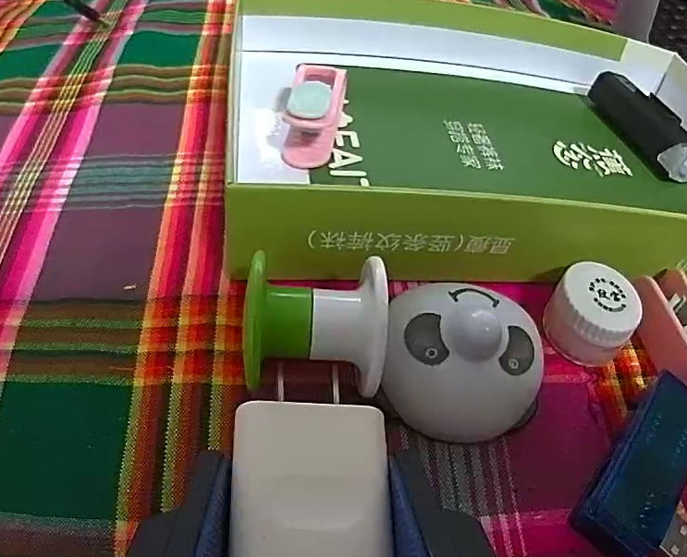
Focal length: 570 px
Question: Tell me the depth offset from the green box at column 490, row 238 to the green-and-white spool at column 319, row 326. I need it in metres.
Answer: -0.030 m.

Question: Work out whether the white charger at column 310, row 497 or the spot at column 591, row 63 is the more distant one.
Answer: That's the spot at column 591, row 63.

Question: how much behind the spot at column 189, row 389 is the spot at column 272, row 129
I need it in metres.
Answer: Around 0.071 m deeper.

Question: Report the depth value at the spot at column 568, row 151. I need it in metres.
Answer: 0.231 m, roughly.

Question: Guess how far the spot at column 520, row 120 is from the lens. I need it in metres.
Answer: It's 0.239 m away.

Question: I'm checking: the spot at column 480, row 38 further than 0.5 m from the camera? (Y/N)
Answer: N.

